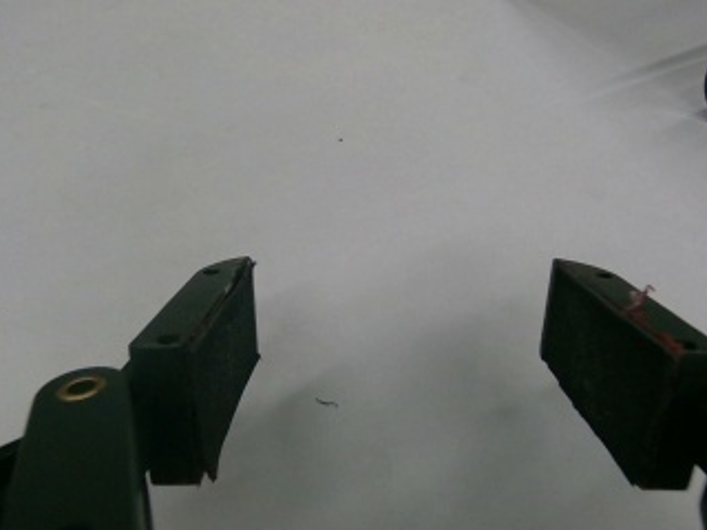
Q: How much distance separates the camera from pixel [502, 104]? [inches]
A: Depth: 6.9 in.
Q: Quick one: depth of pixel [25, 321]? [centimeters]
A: About 13.1 cm from the camera.
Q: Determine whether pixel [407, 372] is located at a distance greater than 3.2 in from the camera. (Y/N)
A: Y
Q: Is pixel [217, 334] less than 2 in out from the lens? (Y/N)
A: N
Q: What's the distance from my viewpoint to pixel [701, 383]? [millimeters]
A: It's roughly 64 mm from the lens.
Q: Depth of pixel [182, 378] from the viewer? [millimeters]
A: Roughly 64 mm from the viewpoint.
